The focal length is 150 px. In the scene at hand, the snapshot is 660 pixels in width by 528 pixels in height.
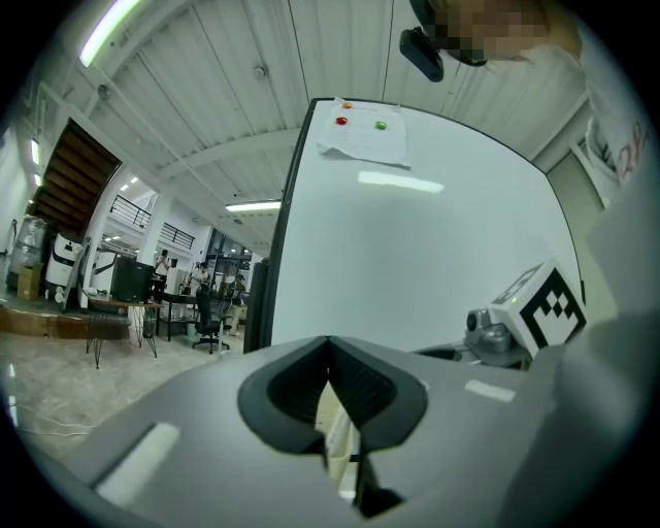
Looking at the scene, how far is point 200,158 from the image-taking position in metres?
1.44

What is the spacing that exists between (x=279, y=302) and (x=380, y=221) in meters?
0.20

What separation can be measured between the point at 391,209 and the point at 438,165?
0.591 ft

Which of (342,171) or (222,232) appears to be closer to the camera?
(342,171)

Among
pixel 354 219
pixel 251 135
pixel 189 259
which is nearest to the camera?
pixel 354 219

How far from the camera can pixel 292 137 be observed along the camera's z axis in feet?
4.37

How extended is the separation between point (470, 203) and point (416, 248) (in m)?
0.18

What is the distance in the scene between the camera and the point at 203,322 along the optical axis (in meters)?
1.84

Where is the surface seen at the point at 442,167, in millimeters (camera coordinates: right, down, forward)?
(244, -206, 261)

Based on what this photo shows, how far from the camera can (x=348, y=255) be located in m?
0.23

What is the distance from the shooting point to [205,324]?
6.045 feet

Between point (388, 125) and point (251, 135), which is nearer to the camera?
point (388, 125)

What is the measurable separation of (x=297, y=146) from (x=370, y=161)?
0.16 metres

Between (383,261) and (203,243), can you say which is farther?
(203,243)

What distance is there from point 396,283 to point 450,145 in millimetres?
393

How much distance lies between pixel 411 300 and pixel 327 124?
0.42 meters

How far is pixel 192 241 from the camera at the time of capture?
2.77 m

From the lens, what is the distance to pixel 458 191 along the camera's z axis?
9.68 inches

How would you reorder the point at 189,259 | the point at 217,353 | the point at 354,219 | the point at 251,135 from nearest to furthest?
the point at 354,219 < the point at 251,135 < the point at 217,353 < the point at 189,259

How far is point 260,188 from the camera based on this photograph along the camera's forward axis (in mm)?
2280

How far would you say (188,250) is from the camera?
2.70m

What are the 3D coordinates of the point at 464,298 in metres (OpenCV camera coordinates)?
(0.217, 0.057, 0.201)

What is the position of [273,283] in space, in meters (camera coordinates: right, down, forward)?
(-0.083, 0.030, 0.221)
